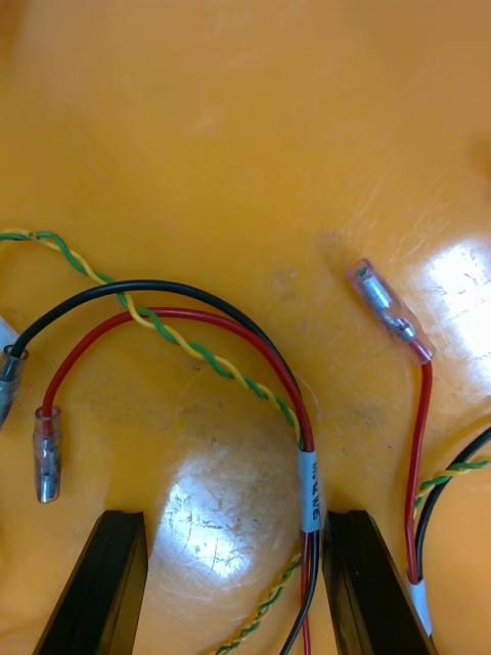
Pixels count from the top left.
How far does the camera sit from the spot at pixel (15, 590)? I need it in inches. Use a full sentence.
The spot at pixel (15, 590) appears at a camera distance of 4.3 in.
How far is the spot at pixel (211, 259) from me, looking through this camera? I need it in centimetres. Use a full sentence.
The z-distance from the camera to the spot at pixel (211, 259) is 7.5 cm.
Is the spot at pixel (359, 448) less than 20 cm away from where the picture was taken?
yes
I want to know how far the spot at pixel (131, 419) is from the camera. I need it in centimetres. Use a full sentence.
The spot at pixel (131, 419) sits 8.9 cm from the camera.
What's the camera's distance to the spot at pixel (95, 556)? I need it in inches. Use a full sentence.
The depth of the spot at pixel (95, 556) is 3.3 in.
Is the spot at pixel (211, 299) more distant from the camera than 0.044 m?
yes
